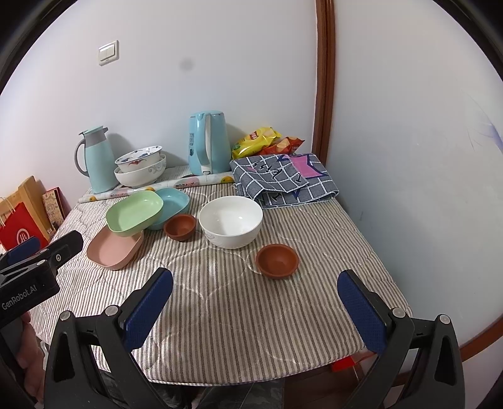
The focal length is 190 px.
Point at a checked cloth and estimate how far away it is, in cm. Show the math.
Position in the image: (283, 179)
Opposite edges: (234, 185), (329, 174)
Size in the image = √((329 − 234)² + (185 − 174)²) = 96 px
True size ≈ 27.1 cm
Depth = focal length × true size / size in the image = 190 × 27.1 / 96 = 53.6 cm
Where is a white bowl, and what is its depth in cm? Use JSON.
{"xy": [231, 221], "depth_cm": 40.6}
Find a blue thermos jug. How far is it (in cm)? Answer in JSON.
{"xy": [94, 160], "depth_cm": 48.1}
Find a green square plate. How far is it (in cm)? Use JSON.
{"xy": [135, 214], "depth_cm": 40.6}
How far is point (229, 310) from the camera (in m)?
0.271
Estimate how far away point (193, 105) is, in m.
0.592
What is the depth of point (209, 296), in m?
0.286
